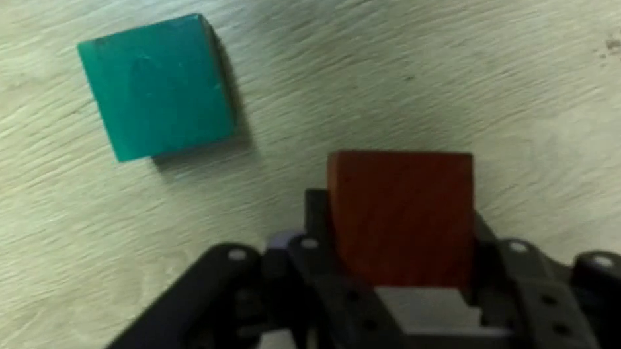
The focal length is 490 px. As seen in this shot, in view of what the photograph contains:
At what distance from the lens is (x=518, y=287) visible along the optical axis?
0.105 meters

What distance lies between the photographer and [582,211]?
0.897 feet

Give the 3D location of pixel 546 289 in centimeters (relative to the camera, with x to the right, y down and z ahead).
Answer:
(5.0, 2.4, 10.5)

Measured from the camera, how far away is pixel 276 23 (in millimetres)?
234

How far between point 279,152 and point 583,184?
16.6cm

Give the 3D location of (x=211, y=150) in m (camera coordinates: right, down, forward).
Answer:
(-0.050, -0.012, 0.242)

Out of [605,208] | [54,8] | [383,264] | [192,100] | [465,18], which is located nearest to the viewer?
[383,264]

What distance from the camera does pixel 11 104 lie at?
226 mm

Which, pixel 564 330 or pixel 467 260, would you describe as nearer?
pixel 564 330

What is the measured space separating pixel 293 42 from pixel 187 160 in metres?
0.078

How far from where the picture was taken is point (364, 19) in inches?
9.39

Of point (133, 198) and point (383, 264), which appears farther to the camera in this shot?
point (133, 198)

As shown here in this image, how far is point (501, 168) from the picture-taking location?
0.862 feet

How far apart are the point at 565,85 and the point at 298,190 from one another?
0.148 m

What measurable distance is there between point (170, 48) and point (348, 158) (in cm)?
9.0

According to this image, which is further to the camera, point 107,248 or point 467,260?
point 107,248

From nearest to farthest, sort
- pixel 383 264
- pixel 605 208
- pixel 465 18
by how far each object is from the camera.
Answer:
pixel 383 264 < pixel 465 18 < pixel 605 208

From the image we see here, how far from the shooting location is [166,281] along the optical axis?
25.4cm

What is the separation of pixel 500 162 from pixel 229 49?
6.00 inches

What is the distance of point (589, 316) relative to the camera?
11.8 centimetres

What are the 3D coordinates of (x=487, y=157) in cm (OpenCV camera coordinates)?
(9.3, -0.9, 26.0)

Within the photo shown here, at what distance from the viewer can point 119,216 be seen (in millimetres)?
244

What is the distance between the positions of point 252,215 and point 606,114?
19.4 cm
